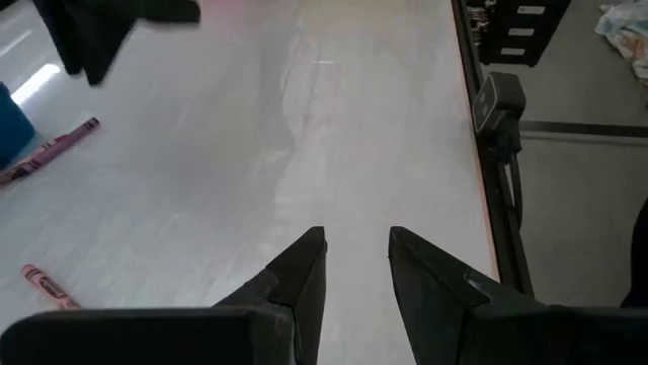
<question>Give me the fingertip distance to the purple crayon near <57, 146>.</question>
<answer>roughly 0.35 m</answer>
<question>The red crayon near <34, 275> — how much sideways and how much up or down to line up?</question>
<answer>left: 0.23 m and down: 0.09 m</answer>
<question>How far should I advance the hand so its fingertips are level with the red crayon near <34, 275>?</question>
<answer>roughly 0.11 m</answer>
